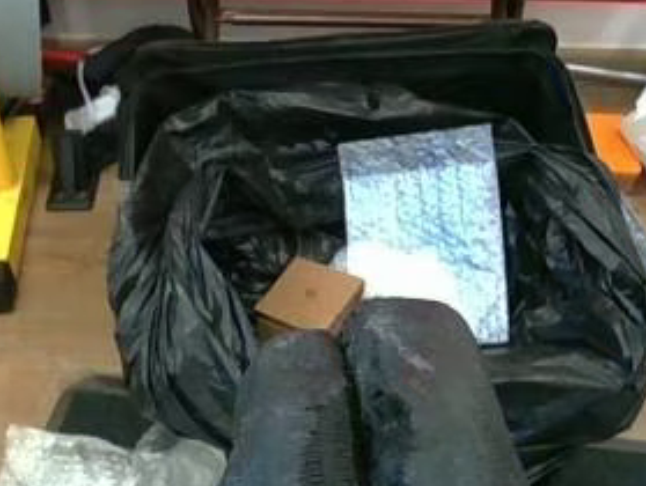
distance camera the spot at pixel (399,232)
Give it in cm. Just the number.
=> 91.3
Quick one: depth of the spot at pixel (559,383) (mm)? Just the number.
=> 782
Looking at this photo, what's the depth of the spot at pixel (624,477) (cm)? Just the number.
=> 92.9
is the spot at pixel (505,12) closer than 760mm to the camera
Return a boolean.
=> false
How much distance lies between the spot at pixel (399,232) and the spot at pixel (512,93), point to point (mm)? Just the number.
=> 198
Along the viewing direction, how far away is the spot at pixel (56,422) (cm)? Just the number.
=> 98.1
